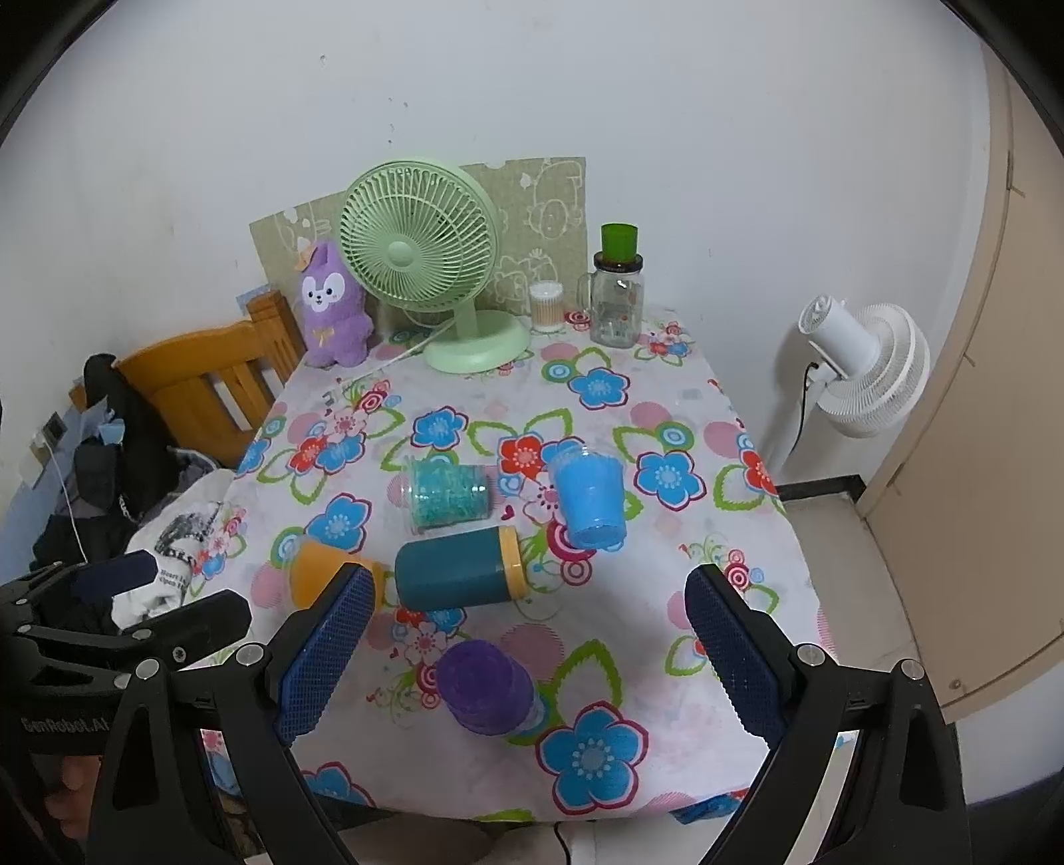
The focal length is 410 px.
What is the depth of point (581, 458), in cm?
36.9
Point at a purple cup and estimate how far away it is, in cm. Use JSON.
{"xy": [486, 686], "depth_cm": 22.9}
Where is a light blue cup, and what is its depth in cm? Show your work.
Position in the image: (590, 496)
Edge pixels: (585, 450), (593, 549)
Size in pixels = √((593 − 585)² + (549 − 450)²) = 99 px
Physical size ≈ 9.1 cm
Depth = focal length × physical size ÷ size in pixels = 410 × 9.1 ÷ 99 = 37.7 cm
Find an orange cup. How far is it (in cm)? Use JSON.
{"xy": [313, 579], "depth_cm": 30.8}
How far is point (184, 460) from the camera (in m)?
0.827
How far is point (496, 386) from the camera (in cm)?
56.5
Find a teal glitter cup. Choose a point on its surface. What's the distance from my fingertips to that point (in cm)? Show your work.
Where the fingertips would meet: pixel (532, 568), depth ≈ 12.9 cm
Teal glitter cup: pixel (449, 496), depth ≈ 37.5 cm
Ahead = object depth − fingertip depth = 37.5 − 12.9 = 24.6 cm
Right of the fingertips ≈ -7.4 cm
Down from the fingertips ≈ 0.2 cm
Total distance = √(ahead² + right² + down²) = √(24.6² + (-7.4)² + 0.2²) = 25.7 cm
